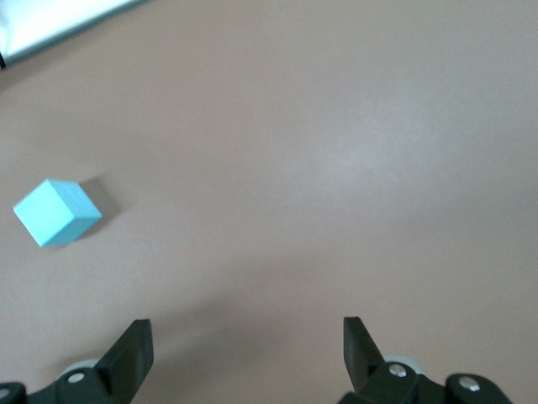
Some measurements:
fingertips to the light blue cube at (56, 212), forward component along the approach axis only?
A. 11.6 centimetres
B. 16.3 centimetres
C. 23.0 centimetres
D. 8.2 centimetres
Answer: C. 23.0 centimetres
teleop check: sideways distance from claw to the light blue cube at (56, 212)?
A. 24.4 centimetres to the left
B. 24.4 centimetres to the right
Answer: A. 24.4 centimetres to the left
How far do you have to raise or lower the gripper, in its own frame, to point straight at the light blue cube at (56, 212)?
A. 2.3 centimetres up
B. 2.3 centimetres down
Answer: A. 2.3 centimetres up
